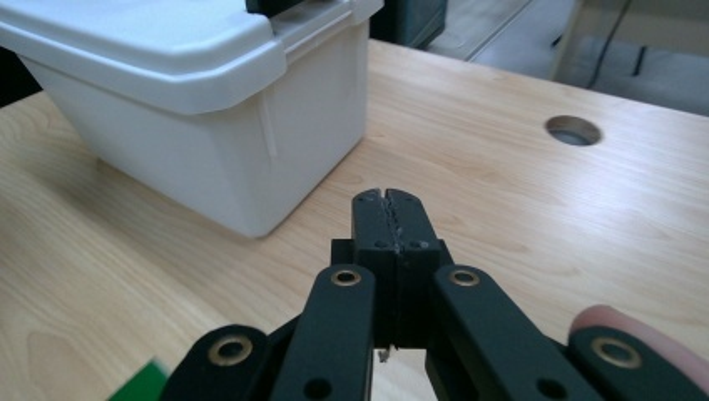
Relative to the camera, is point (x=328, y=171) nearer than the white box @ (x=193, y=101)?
no
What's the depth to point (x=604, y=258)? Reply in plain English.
Point (x=604, y=258) is at a depth of 24.0 cm.
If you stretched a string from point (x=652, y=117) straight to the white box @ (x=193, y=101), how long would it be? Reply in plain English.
The estimated distance from the white box @ (x=193, y=101) to point (x=652, y=117) is 40.3 cm.
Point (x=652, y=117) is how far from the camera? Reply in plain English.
From the viewpoint of this photo, point (x=652, y=117) is 34.4 cm away.
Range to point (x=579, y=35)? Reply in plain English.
The estimated depth of point (x=579, y=35) from the camera is 124.2 cm.
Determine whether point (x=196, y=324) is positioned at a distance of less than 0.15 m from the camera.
no
